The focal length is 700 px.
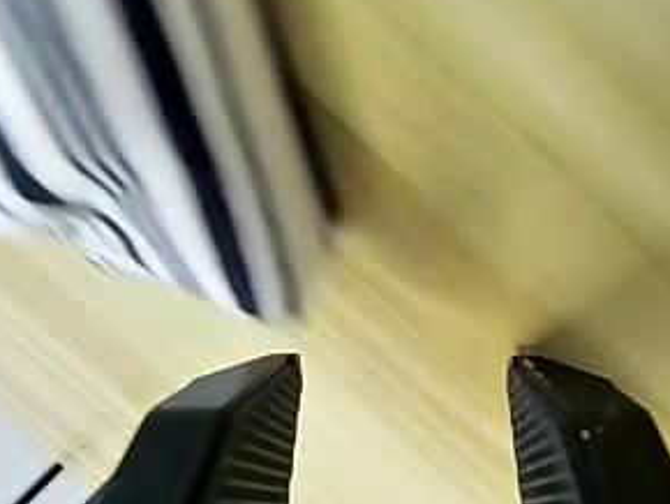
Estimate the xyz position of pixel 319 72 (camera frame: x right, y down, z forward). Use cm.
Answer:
(-0.1, -2.0, 8.4)

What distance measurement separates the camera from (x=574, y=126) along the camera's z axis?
6.9 centimetres

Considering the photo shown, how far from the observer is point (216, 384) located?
0.08 metres

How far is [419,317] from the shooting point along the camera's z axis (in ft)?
0.34

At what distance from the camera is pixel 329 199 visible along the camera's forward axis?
98 millimetres

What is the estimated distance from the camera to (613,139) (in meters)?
0.07

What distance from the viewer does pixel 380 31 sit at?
0.08 m

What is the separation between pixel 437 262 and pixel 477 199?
0.01 metres

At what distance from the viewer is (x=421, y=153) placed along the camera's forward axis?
0.271 ft

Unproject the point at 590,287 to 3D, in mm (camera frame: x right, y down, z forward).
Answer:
(30, 4, 79)

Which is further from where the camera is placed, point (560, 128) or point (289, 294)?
point (289, 294)

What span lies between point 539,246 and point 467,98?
0.02 meters

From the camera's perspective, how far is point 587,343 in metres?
0.09

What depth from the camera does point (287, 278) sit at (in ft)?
0.32

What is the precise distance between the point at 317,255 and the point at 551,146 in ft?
0.13

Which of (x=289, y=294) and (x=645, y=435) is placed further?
(x=289, y=294)

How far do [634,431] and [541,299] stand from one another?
2.3cm

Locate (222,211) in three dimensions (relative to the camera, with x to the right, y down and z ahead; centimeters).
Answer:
(-1.4, -0.5, 9.0)
